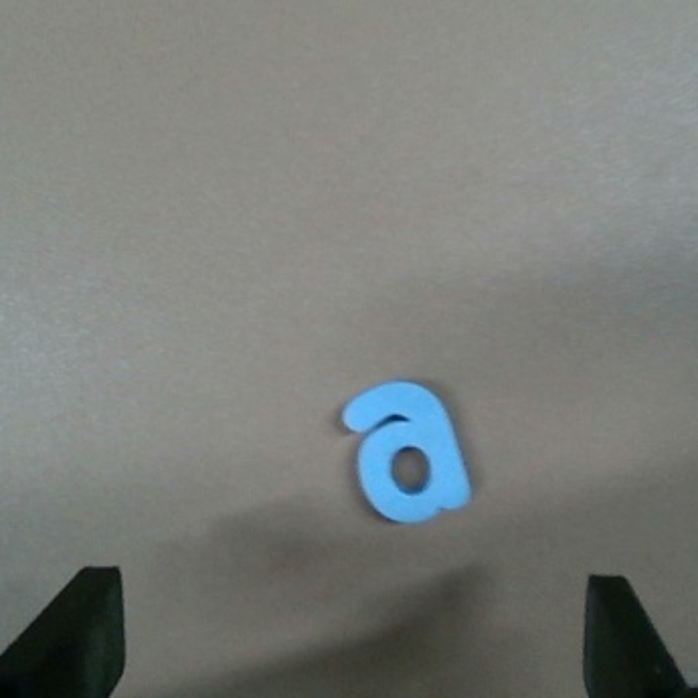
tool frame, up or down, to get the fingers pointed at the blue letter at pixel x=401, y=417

up

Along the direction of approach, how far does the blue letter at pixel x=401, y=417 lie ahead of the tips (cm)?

2.7

